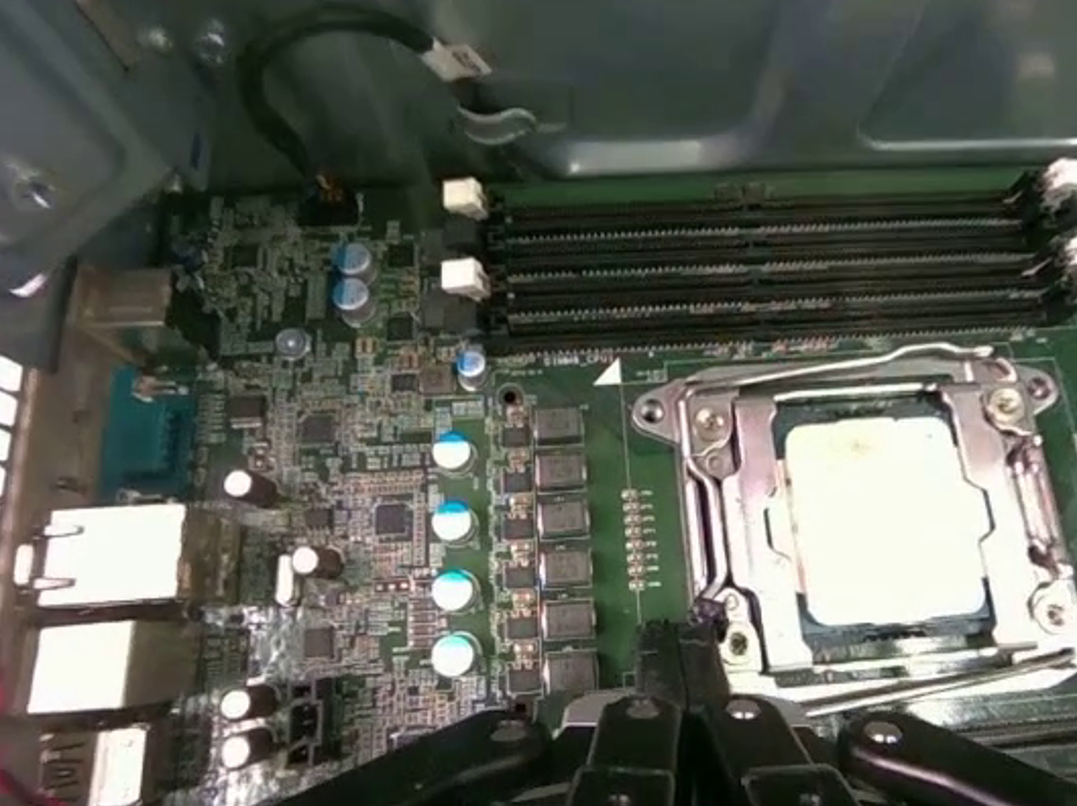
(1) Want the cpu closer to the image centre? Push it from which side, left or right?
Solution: right
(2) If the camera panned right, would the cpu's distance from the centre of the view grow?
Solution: no
